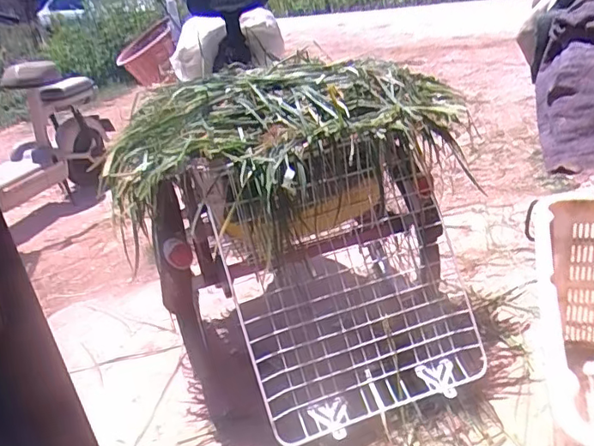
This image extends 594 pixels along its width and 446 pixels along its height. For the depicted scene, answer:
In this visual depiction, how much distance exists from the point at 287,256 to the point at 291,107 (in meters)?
0.299

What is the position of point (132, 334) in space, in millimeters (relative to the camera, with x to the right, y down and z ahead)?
(-457, 312, 1486)

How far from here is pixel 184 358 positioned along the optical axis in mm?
1379

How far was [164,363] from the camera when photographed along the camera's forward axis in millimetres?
1375

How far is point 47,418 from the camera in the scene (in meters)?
0.308

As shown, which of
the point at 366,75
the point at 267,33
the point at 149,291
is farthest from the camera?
the point at 149,291

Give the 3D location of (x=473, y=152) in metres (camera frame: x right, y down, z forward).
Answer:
(0.878, -0.353, 2.659)

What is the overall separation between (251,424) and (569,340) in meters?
0.753

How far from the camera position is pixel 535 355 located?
1.239 m

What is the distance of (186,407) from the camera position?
4.002 ft

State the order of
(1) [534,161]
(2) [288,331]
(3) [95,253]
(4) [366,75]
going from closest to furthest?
(2) [288,331], (4) [366,75], (3) [95,253], (1) [534,161]

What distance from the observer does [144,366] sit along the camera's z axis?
1.372 meters

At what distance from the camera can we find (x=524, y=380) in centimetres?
117.1

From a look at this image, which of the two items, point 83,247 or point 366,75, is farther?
point 83,247

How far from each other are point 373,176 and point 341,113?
0.489 ft

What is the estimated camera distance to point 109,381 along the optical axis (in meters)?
1.331

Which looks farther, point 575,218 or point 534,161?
point 534,161

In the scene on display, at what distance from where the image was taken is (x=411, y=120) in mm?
1033

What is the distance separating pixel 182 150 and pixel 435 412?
734 millimetres

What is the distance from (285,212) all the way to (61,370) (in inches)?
28.90

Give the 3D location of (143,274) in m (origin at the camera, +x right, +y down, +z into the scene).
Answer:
(-0.523, 0.174, 1.824)

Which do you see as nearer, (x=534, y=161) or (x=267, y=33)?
(x=267, y=33)

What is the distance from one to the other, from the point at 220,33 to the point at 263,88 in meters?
0.273
